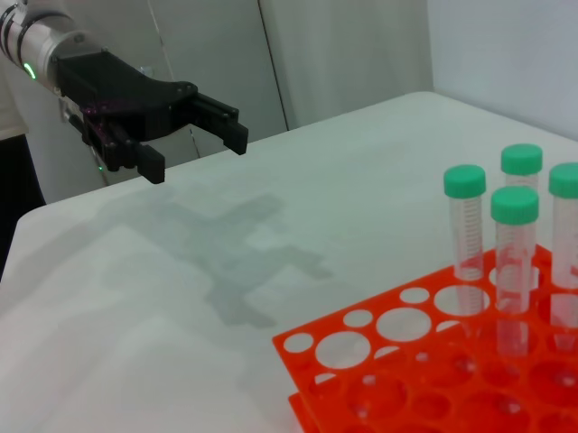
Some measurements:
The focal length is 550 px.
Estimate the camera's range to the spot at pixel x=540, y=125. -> Approx. 25.8 inches.
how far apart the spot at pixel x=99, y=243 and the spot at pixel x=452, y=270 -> Approx. 16.0 inches.
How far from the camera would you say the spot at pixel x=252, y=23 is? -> Approx. 65.6 inches.
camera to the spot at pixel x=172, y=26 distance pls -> Approx. 63.4 inches.
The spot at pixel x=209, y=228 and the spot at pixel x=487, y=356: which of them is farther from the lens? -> The spot at pixel x=209, y=228.
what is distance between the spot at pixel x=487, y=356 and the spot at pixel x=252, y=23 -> Approx. 61.0 inches.
